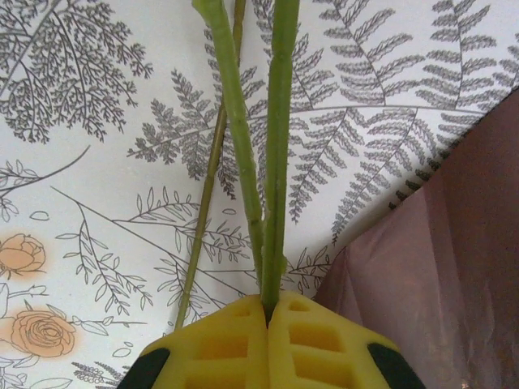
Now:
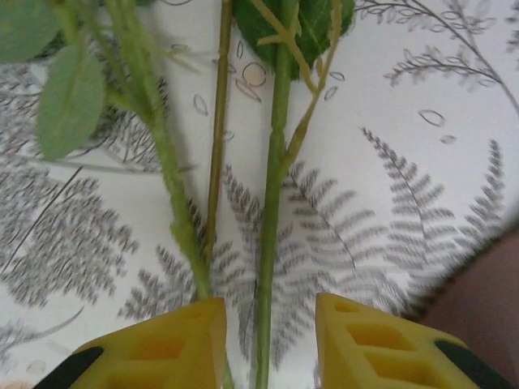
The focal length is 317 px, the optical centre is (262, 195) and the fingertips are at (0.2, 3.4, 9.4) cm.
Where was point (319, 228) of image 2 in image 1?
[351, 55]
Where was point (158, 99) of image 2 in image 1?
out of view
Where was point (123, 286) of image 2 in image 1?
[134, 120]
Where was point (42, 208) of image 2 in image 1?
[40, 19]
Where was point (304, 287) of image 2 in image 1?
[330, 127]
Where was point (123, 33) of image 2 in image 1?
out of view
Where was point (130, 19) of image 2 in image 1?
out of view
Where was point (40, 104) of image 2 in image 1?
out of view
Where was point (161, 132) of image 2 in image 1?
out of view
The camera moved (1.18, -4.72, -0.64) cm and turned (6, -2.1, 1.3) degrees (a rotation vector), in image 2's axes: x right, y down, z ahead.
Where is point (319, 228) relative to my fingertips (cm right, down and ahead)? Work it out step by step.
Same point in image 1: (351, 55)
Lens distortion: small
Without the rotation = (351, 55) rotated by (-6, 2.1, -1.3) degrees = (357, 90)
Shift in y = 90 - 228 = -138 px
Pixels from centre = 90 - 195 = -105 px
Depth = (focal length * move down - pixels from centre * move ahead) / shift = (317 * (-4.72) - (-105) * (-0.64)) / (-138) = (-1496.24 - 67.2) / (-138) = -1563.44 / (-138) = 11.3 cm
Right of the camera = (x - centre x) * depth / focal length = (319 - 262) * 11.3 / 317 = 2.0 cm
Down from the camera = (y - centre y) * depth / focal length = (228 - 195) * 11.3 / 317 = 1.2 cm
From the fingertips = (right, down, depth) - fingertips = (2.0, 1.2, 11.3) - (0.2, 3.4, 9.4) = (1.8, -2.2, 1.9) cm
Between the fingers? no
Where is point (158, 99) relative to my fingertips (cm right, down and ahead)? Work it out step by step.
Same point in image 1: out of view, so can't triangulate
Depth by eye ~ 9.2 cm
Right of the camera = (x - centre x) * depth / focal length = (158 - 262) * 9.2 / 317 = -3.0 cm
Down from the camera = (y - centre y) * depth / focal length = (99 - 195) * 9.2 / 317 = -2.8 cm
From the fingertips = (right, down, depth) - fingertips = (-3.0, -2.8, 9.2) - (0.2, 3.4, 9.4) = (-3.2, -6.2, -0.2) cm
Between the fingers? no
